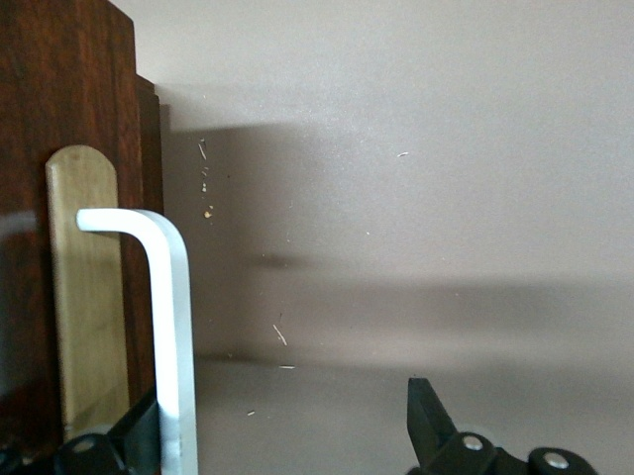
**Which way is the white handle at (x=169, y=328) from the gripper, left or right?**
left

